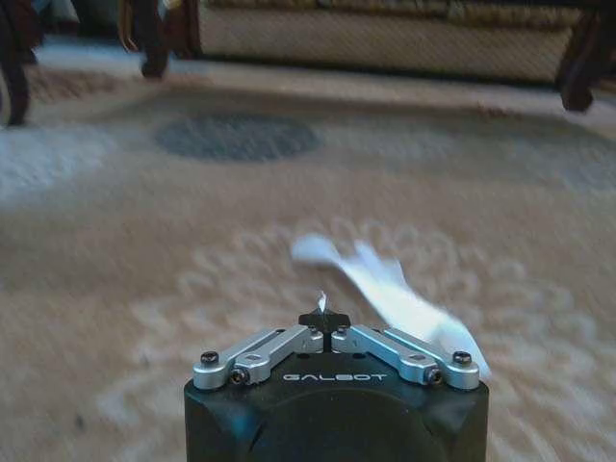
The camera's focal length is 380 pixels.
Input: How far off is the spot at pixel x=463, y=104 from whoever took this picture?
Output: about 1.310 m
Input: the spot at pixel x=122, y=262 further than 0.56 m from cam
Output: no
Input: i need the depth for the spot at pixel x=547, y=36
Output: about 1.593 m
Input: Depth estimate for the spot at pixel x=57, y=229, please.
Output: about 0.467 m
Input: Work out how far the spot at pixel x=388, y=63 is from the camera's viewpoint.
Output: about 1.724 m
